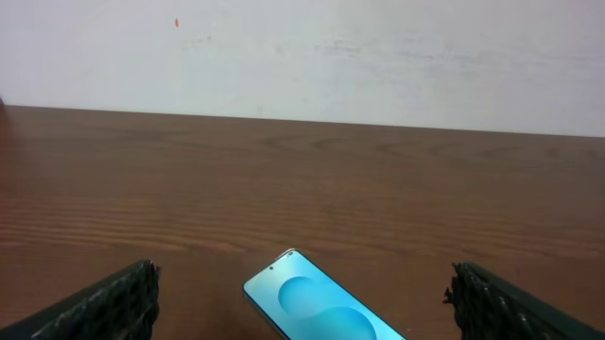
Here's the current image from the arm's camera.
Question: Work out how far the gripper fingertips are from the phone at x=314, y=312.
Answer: Approx. 7.2 inches.

